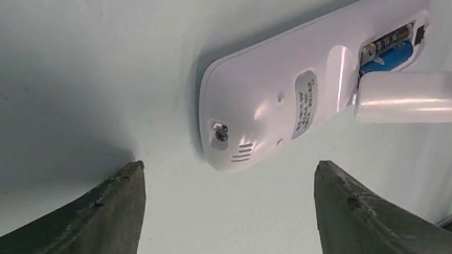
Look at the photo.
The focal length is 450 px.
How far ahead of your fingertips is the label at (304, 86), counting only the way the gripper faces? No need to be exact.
about 3 cm
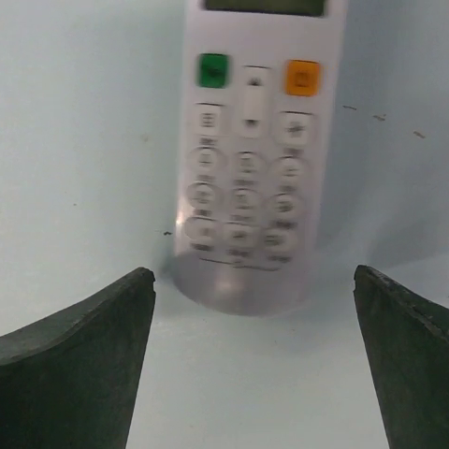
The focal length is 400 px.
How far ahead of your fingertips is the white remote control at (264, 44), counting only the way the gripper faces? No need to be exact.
about 3 cm
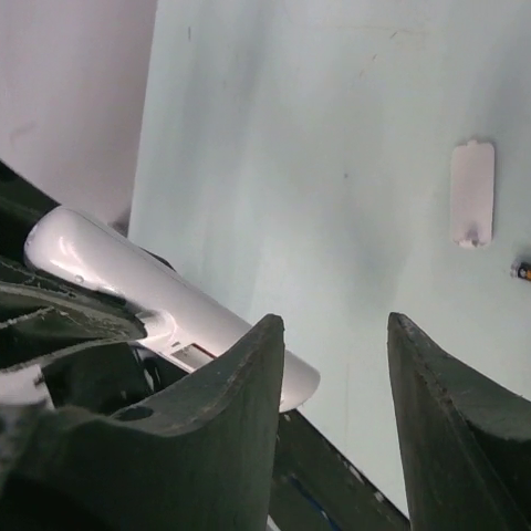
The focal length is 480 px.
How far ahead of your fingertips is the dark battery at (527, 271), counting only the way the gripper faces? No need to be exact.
about 8 cm
